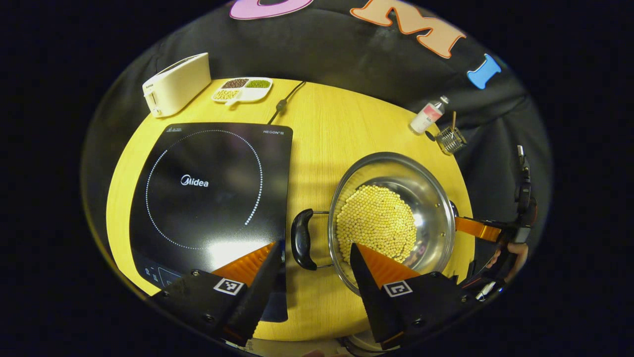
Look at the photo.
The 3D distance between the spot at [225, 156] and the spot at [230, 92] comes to 11.1 inches.
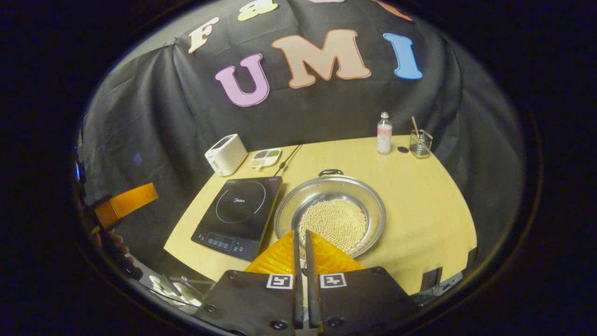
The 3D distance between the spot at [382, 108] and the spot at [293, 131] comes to 17.9 inches.
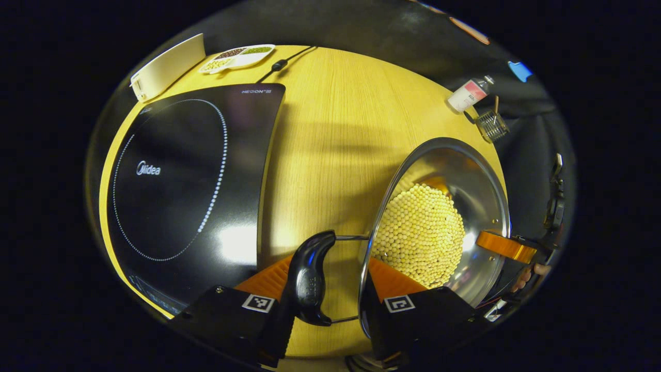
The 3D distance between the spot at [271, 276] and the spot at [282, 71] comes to 12.4 inches.
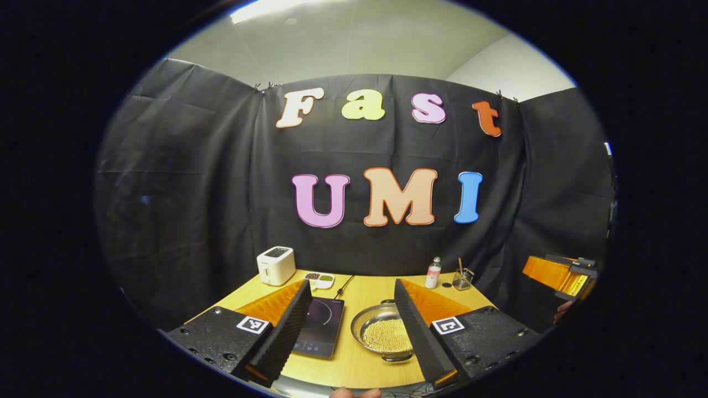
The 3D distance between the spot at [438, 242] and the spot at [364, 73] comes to 47.7 inches.
